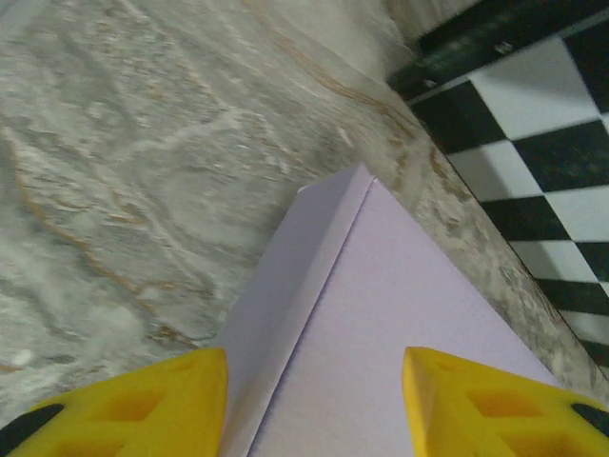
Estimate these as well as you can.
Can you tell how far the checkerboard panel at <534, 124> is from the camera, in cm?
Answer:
Its depth is about 17.3 cm.
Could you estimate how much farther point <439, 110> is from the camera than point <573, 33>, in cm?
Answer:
6.3 cm, approximately.
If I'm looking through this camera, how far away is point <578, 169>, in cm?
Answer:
Around 17.9 cm.
